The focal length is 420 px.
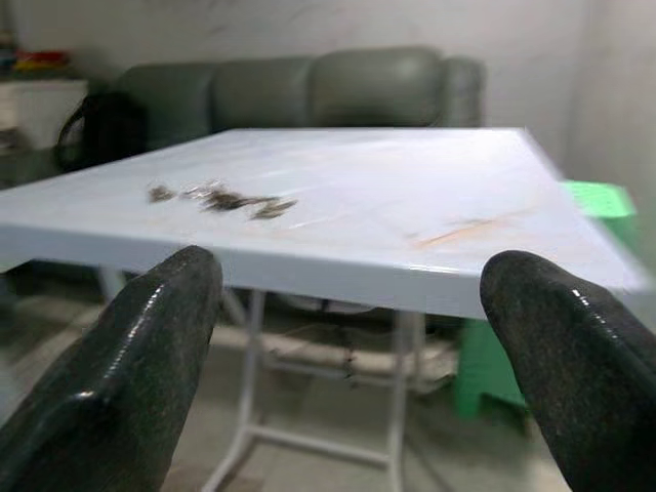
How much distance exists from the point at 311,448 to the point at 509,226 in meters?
0.844

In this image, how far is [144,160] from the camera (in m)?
0.811

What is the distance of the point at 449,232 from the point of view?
388mm

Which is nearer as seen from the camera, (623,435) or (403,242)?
(623,435)

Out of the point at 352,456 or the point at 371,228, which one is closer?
the point at 371,228

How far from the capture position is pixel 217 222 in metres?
0.448

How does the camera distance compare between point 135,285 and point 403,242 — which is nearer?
point 135,285

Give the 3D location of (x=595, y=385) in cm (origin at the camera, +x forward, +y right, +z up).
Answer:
(6.4, 4.2, -2.2)

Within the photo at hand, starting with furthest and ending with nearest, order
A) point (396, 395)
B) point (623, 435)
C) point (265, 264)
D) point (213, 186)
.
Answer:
point (396, 395) > point (213, 186) > point (265, 264) > point (623, 435)

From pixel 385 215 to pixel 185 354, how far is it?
0.378 metres

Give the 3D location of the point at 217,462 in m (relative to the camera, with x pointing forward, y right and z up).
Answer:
(0.996, -0.262, -0.532)

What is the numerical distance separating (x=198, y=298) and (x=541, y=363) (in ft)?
0.221

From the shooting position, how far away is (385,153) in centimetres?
76.0

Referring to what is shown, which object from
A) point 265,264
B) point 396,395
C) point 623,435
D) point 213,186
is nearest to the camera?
point 623,435

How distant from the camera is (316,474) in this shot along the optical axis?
950 millimetres

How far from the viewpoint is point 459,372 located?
1.065 metres

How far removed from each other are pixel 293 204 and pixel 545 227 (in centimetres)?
27.0

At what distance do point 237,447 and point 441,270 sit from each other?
79.5 cm

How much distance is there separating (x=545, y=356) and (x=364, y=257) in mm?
268

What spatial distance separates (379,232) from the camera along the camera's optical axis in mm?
398

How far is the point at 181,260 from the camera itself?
8.7 centimetres

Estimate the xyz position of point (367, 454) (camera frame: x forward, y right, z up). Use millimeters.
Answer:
(909, 91, -468)

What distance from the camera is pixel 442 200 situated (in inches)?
19.00
